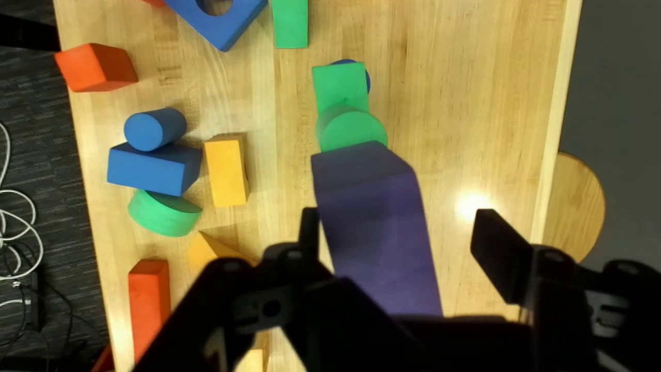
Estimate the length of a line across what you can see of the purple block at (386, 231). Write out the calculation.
True size ≈ 3.8 cm
Opposite edges: (328, 243), (426, 224)
Size in the image = √((426 − 328)² + (243 − 224)²) = 100 px
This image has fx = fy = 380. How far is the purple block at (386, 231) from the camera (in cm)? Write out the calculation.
Depth = focal length × true size / size in the image = 380 × 3.8 / 100 = 14.4 cm
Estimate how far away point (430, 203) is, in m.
0.50
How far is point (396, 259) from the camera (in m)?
0.14
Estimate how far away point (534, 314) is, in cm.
8.8
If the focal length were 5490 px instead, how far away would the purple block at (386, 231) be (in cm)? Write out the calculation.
Depth = focal length × true size / size in the image = 5490 × 3.8 / 100 = 208.6 cm
